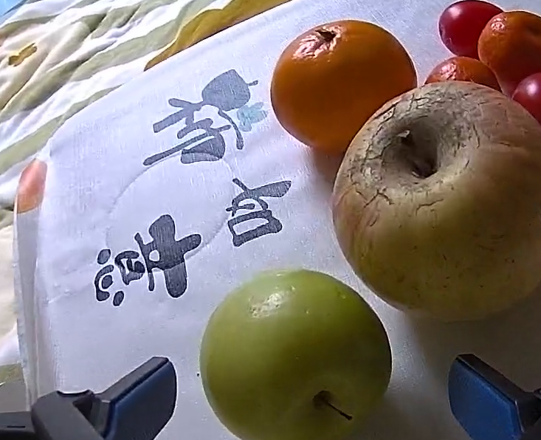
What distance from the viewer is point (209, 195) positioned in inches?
9.95

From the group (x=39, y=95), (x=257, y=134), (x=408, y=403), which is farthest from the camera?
(x=39, y=95)

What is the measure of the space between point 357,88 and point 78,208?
0.531 feet

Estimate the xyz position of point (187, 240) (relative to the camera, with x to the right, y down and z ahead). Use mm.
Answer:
(-36, 9, 240)

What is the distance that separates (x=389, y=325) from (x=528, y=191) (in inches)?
2.78

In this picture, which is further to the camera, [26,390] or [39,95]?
[39,95]

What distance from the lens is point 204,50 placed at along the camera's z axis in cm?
34.0

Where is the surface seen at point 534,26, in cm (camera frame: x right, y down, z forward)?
(11.0, -8.3, 20.4)

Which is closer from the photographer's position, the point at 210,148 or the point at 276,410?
the point at 276,410

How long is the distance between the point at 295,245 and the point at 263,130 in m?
0.075

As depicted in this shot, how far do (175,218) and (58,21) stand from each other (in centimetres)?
90.0

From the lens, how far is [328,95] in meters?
0.209

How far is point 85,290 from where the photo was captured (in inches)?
9.59

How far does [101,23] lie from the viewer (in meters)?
0.911

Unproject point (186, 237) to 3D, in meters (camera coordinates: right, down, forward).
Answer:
(-0.037, 0.008, 0.241)

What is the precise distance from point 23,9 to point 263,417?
118.6 cm

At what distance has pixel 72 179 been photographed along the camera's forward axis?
0.302 metres

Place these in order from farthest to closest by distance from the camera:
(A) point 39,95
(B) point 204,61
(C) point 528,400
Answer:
(A) point 39,95, (B) point 204,61, (C) point 528,400

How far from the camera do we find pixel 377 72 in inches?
8.24

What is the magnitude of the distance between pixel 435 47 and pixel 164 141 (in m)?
0.151

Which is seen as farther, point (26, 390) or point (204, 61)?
point (204, 61)

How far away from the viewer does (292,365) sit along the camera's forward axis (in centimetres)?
12.9

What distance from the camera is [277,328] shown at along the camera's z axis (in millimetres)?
132
